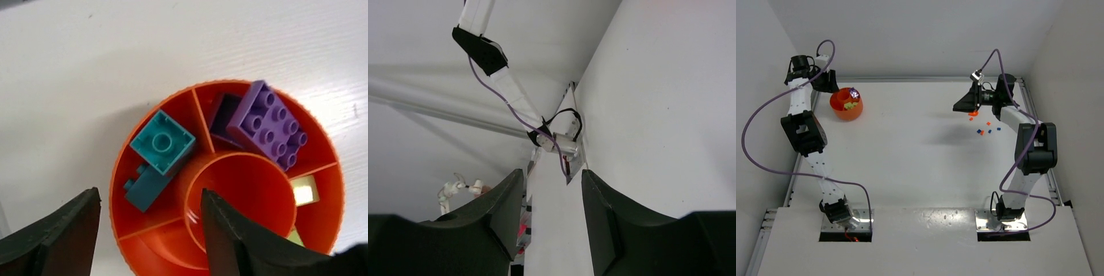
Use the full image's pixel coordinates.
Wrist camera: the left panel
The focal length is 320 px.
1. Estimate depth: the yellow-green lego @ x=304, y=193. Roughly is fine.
About 22 centimeters
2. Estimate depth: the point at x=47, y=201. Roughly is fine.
About 28 centimeters
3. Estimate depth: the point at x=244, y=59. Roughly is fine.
About 30 centimeters
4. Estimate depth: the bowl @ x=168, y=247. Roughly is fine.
About 26 centimeters
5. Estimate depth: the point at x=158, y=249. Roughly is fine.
About 26 centimeters
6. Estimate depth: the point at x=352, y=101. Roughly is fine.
About 31 centimeters
